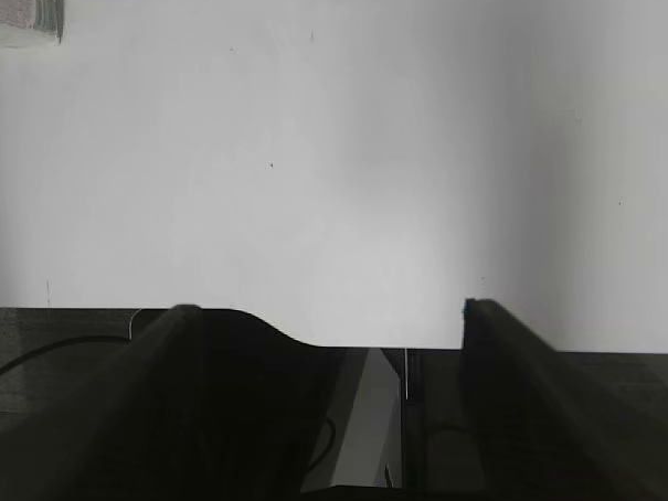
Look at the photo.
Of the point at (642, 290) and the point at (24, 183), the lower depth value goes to the point at (642, 290).
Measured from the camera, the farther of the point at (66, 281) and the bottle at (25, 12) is the point at (66, 281).
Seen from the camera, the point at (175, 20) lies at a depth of 13 inches.
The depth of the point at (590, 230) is 12 inches.
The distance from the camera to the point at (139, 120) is 13 inches.
